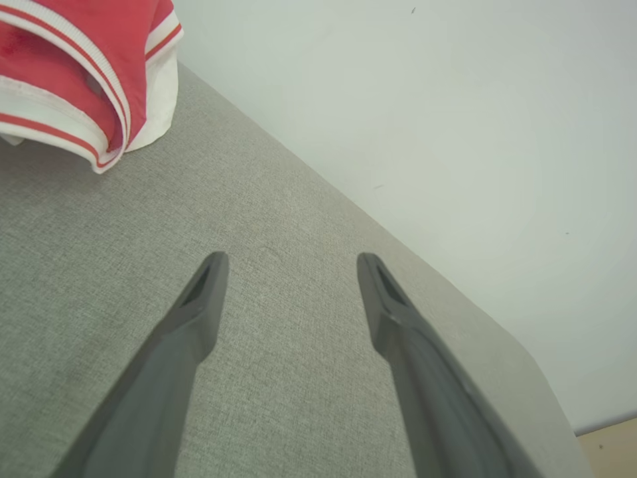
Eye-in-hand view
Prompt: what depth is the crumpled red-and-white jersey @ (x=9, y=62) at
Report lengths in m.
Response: 0.12

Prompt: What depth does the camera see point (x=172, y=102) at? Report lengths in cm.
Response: 26

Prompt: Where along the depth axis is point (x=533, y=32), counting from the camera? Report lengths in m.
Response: 0.55

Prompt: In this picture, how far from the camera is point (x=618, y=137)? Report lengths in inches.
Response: 25

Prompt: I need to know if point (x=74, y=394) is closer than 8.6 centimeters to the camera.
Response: No.

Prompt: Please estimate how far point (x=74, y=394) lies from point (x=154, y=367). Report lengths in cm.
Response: 11

